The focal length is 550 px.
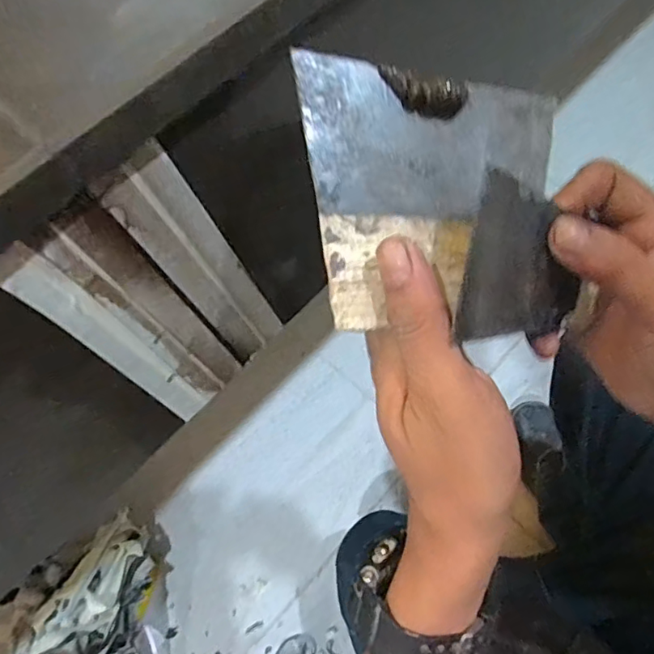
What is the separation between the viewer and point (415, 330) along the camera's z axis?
189 mm

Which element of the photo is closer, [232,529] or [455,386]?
[455,386]

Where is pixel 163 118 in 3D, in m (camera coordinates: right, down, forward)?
(-0.062, -0.081, 0.229)

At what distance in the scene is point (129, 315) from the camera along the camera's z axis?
285mm

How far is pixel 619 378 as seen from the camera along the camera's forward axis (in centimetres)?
25.3

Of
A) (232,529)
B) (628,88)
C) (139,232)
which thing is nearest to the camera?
(139,232)

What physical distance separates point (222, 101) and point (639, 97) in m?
1.453

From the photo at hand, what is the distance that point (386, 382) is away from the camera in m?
0.206

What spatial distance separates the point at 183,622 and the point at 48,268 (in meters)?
0.835

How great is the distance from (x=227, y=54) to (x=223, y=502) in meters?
0.844

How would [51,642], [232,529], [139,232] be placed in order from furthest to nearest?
[232,529] > [51,642] > [139,232]

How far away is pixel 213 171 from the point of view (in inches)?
10.52

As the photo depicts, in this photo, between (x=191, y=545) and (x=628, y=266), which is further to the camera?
(x=191, y=545)

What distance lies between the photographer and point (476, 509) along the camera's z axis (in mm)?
199

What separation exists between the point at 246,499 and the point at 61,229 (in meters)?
0.788

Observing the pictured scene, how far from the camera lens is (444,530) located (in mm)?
209

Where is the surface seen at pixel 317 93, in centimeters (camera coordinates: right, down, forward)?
(-0.2, -8.4, 20.5)

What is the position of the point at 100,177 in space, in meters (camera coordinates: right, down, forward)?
(-0.085, -0.057, 0.229)

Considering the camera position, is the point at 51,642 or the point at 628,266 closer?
the point at 628,266

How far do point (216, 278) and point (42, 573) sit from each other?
2.632ft

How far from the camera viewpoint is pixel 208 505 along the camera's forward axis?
38.02 inches

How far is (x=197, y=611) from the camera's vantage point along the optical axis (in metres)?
0.907

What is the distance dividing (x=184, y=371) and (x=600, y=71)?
53.30 inches
